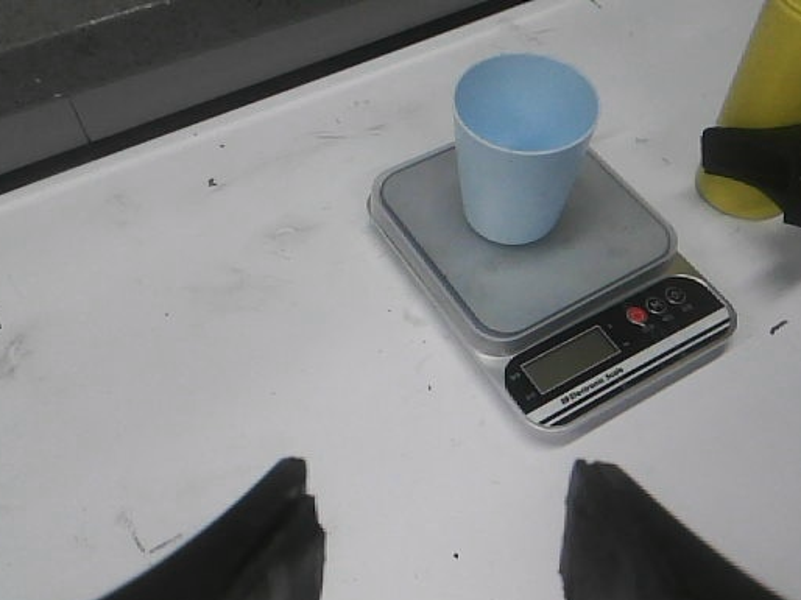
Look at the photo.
Q1. Looking at this photo's reflection in a mirror, which side of the picture is the scale at x=583, y=318 on, left or right?
Options: left | right
A1. left

Q2. Would the test x > width / 2 evaluate to true for the scale at x=583, y=318?
Options: yes | no
A2. yes

